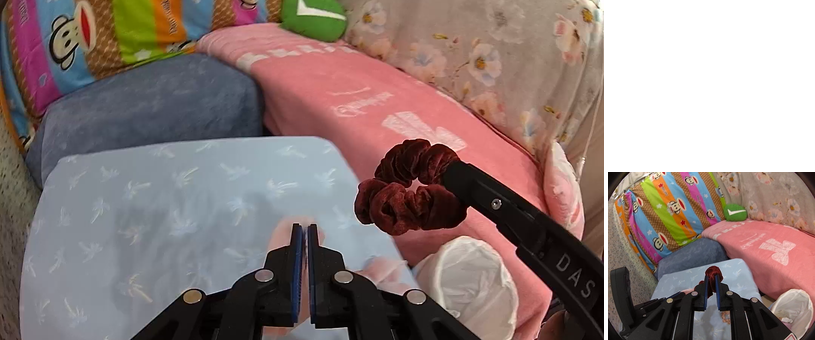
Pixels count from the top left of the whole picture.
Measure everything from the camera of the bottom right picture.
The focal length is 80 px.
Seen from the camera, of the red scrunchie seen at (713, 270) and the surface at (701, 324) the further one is the surface at (701, 324).
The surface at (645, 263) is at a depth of 28.7 inches.
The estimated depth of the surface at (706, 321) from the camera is 9.5 inches.
